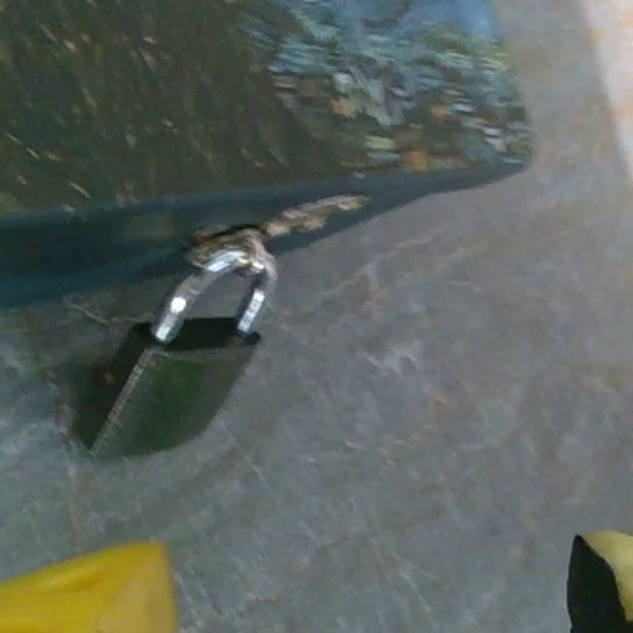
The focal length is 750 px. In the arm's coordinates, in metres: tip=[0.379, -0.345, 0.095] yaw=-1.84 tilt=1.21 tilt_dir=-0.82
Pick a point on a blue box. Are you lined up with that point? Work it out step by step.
Blue box: pixel (52, 31)
Going straight down, the gripper lands at: (29, 605)
Offset right in the image: about -0.053 m, ignoring height (the point only appears right of the landing spot because of the viewpoint)
Offset up in the image: about 0.051 m
Image right, in the arm's axes = (cos(yaw), sin(yaw)) = (cos(-1.84), sin(-1.84)) = (-0.266, -0.964)
Image up, in the arm's axes = (-sin(yaw), cos(yaw)) = (0.964, -0.266)
Move = offset right * image right + offset up * image up = -0.053 * (-0.266, -0.964) + 0.051 * (0.964, -0.266) = (0.063, 0.038) m
New position = tip + move = (0.379, -0.345) + (0.063, 0.038) = (0.442, -0.307) m
Length of the move = sqrt(0.063^2 + 0.038^2) = 0.074 m
Lined up (within 0.02 m)? 0.074 >= 0.02, so no
